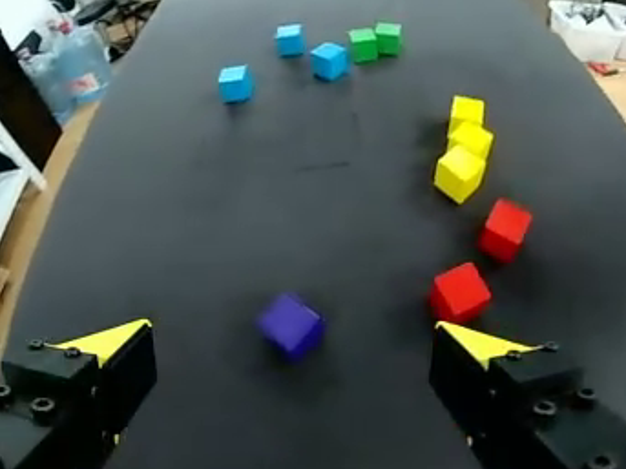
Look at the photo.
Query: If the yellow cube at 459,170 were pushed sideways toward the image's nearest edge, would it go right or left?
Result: Right
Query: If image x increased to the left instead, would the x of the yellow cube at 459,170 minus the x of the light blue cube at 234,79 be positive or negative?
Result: Negative
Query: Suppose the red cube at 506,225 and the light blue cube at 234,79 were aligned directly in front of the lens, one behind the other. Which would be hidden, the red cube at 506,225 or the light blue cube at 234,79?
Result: The light blue cube
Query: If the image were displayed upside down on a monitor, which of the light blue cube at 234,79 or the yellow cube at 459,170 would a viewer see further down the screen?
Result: The light blue cube
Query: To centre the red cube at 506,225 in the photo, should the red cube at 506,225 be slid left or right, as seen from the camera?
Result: Left
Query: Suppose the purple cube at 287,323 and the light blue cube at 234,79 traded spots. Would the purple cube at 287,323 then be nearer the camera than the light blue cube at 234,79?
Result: No
